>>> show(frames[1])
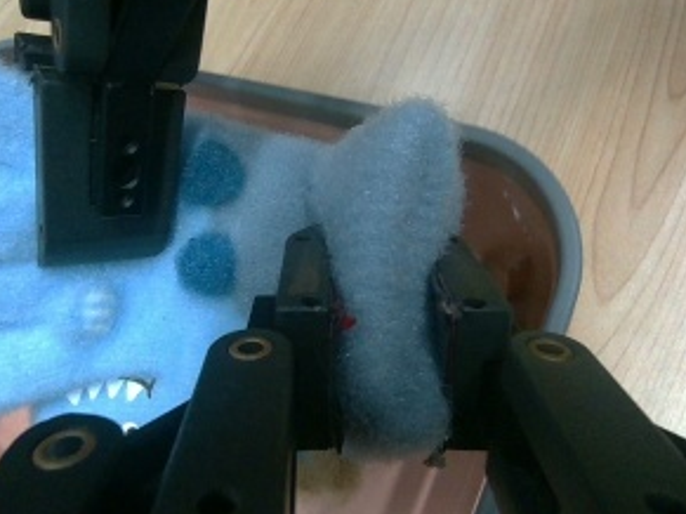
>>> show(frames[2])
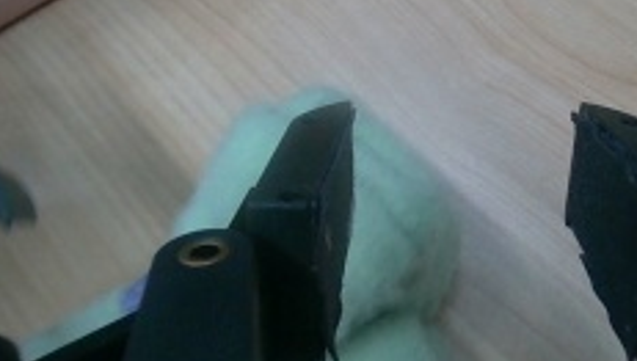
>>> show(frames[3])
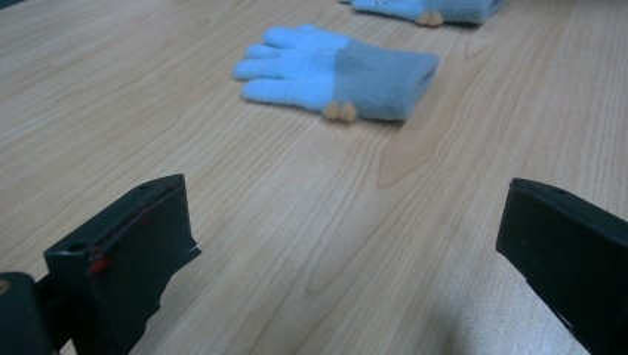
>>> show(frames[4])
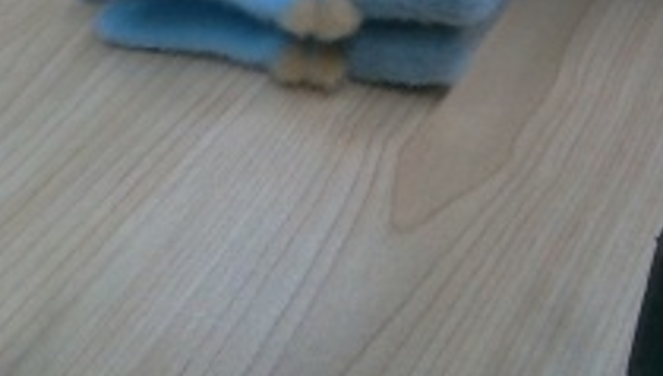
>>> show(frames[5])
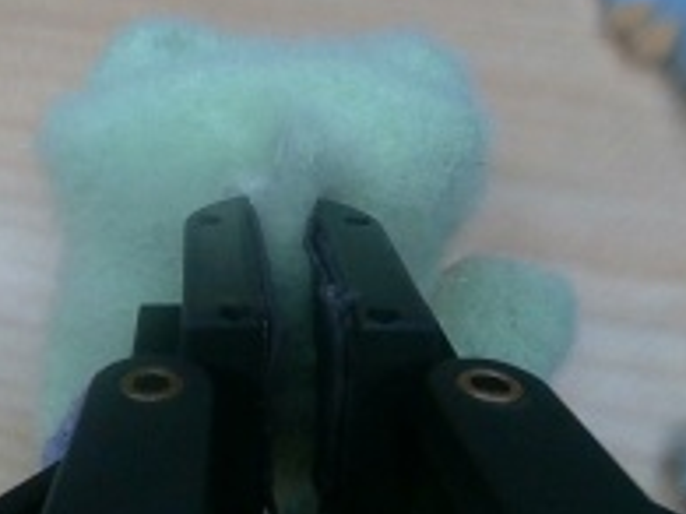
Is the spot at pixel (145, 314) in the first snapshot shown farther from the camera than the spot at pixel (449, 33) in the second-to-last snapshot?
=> No
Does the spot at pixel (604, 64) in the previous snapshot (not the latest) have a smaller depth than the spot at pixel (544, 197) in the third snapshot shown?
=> No
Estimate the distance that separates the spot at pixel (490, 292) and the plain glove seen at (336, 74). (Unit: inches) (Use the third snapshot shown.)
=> Around 5.4 in
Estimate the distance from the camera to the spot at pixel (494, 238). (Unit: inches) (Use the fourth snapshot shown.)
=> Around 5.8 in
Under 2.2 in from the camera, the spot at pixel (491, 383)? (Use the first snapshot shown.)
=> No
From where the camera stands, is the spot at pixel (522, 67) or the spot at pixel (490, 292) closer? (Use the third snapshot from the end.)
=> The spot at pixel (490, 292)
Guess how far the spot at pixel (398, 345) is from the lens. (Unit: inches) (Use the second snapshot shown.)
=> Around 6.3 in
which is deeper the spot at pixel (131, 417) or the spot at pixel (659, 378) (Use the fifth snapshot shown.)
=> The spot at pixel (659, 378)
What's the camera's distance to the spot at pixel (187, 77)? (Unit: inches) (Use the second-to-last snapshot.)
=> Around 7.3 in
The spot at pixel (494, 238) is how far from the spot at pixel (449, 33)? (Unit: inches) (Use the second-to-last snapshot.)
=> Around 2.1 in
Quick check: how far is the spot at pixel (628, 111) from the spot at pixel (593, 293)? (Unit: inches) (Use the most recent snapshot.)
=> Around 2.0 in
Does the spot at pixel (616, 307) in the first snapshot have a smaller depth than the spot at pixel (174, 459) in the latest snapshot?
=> No
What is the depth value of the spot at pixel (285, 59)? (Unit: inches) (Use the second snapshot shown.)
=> Around 9.4 in
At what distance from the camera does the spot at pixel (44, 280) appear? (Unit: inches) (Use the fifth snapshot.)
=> Around 6.0 in
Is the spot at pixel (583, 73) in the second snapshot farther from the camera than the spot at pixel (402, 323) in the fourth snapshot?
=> Yes
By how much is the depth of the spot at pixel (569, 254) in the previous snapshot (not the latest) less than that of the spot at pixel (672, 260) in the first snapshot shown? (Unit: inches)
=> 1.9 in
